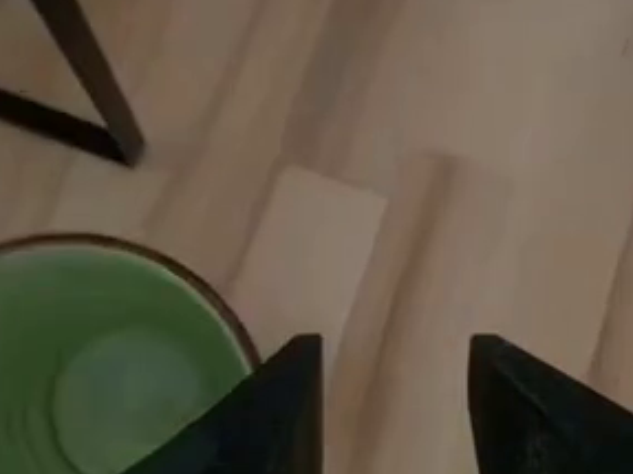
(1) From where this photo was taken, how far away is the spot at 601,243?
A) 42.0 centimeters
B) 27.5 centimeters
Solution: B) 27.5 centimeters
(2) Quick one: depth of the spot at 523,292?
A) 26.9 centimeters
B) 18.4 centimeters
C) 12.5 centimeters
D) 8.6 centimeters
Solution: A) 26.9 centimeters
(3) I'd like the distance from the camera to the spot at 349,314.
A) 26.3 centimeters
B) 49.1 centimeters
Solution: A) 26.3 centimeters
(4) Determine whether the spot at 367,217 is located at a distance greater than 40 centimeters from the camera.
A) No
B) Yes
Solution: A) No
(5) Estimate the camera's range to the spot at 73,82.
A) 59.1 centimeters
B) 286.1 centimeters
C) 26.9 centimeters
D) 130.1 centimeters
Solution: C) 26.9 centimeters
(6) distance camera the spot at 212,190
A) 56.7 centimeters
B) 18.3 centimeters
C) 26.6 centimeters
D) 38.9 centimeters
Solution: C) 26.6 centimeters
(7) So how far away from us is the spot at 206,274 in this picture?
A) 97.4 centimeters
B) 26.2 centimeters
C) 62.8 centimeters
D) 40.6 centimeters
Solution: B) 26.2 centimeters
